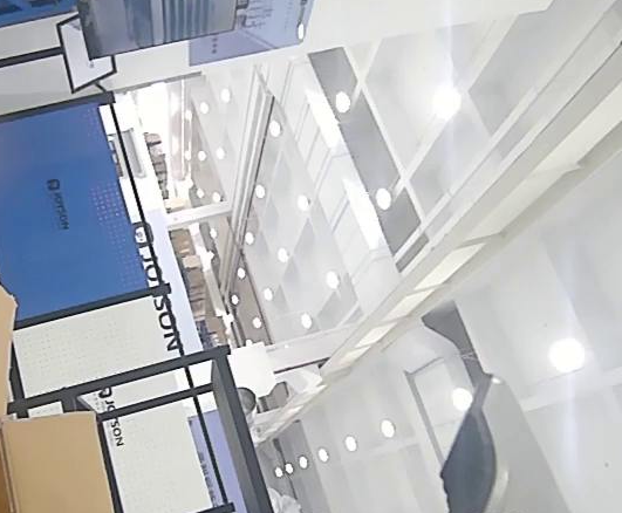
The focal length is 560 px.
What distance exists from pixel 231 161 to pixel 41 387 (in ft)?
11.99

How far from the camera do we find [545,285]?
563.4 cm

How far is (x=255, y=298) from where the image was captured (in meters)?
6.50

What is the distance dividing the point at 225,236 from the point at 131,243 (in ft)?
10.01

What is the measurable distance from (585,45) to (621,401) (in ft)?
9.34

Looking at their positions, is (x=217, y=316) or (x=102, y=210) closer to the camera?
(x=102, y=210)

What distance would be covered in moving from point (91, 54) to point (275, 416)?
4.90 metres

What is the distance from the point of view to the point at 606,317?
5.15 metres

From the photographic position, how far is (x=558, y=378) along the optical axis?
5.40 m

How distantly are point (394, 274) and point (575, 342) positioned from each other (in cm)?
186.7

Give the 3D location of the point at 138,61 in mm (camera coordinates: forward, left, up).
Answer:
(3496, 1041, 1185)

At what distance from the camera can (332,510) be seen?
6802mm

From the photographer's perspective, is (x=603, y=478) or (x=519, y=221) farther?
(x=519, y=221)

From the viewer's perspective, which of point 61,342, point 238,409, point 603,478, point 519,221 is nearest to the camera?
point 238,409

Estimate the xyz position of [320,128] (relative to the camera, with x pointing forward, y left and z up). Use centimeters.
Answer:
(602.9, -7.4, 126.9)

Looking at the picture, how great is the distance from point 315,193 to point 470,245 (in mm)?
1664

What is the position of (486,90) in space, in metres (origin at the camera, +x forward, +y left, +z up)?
(5.550, -1.512, 1.427)

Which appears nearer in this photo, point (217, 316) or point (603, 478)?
point (603, 478)

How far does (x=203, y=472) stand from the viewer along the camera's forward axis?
297.5 centimetres

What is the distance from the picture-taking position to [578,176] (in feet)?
17.99

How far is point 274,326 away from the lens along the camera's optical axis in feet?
21.57

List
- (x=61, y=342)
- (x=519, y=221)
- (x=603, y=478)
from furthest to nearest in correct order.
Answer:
(x=519, y=221) > (x=603, y=478) > (x=61, y=342)

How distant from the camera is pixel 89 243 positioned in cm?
325.9
